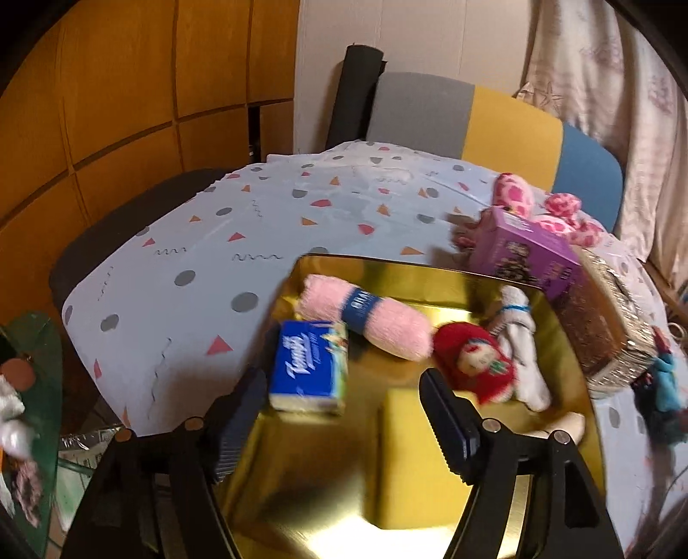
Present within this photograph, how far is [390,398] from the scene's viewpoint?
0.547ft

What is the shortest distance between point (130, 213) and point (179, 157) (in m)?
0.352

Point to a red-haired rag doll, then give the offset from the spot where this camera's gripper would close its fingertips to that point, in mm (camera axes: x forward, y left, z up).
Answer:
(471,366), offset (56, -103, -17)

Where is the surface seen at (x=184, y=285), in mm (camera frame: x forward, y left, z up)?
(284, 193, 19)

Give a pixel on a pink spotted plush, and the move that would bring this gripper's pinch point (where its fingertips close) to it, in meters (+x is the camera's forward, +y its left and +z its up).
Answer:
(555,211), offset (0.172, -0.345, 0.178)

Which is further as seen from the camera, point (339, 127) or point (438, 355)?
point (339, 127)

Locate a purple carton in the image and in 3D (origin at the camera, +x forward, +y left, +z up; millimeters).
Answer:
(523, 252), at (225, -190, 50)

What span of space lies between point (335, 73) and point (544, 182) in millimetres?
1062

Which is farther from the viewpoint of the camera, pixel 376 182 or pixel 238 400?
pixel 376 182

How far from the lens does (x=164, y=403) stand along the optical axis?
0.587 ft

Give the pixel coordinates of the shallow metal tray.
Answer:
(430, 275)

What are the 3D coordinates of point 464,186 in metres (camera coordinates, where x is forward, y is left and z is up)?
(0.551, -0.301, 0.279)

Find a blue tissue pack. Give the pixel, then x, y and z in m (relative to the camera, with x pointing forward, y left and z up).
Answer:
(310,372), at (0.179, 0.022, -0.050)

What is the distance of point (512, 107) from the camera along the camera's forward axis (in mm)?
611

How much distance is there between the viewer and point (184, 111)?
57.8cm

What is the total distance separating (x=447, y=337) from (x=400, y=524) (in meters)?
0.161

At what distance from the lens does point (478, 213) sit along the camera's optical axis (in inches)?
18.42

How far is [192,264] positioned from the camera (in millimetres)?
314

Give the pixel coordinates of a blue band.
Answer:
(361, 318)

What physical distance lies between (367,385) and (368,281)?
0.342 feet

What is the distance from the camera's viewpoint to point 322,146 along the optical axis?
1256 millimetres

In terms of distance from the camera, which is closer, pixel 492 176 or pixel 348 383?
pixel 348 383

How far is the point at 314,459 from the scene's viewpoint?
165 mm
